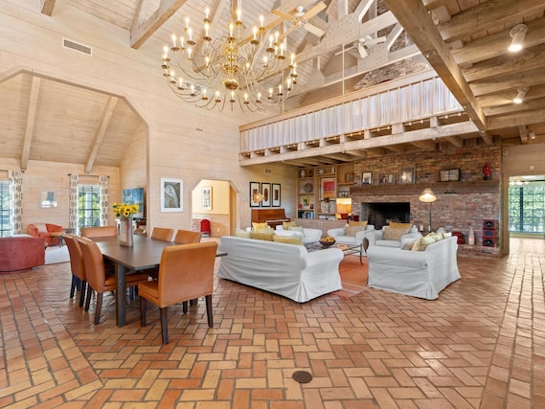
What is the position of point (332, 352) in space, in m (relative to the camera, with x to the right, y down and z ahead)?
(0.50, 1.24, 2.40)

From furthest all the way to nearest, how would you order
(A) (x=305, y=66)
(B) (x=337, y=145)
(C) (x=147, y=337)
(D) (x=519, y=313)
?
1. (A) (x=305, y=66)
2. (B) (x=337, y=145)
3. (D) (x=519, y=313)
4. (C) (x=147, y=337)

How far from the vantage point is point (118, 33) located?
20.3ft

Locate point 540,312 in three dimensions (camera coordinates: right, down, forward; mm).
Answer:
(3031, 1225, 3354)

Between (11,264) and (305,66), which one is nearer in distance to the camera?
(11,264)

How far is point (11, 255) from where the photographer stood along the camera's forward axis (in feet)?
15.7

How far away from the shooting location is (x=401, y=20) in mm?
1916

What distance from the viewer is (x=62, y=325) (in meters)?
2.85

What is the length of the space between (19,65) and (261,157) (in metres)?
5.53

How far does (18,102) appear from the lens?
6648 millimetres

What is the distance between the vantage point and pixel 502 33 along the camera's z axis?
249cm

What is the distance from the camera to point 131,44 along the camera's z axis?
6345 millimetres

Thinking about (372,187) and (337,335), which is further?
(372,187)

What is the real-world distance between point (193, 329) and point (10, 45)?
5.94m

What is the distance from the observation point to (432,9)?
211 centimetres

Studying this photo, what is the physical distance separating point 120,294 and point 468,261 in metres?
6.76

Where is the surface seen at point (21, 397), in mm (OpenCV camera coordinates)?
(-1632, 1257, 1778)

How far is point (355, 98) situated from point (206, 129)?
4040 millimetres

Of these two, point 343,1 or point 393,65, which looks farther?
point 393,65

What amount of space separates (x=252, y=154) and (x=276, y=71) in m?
2.86

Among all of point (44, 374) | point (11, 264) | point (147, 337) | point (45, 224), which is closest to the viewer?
point (44, 374)

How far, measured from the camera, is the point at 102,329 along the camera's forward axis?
2.75 m

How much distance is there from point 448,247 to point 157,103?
677cm
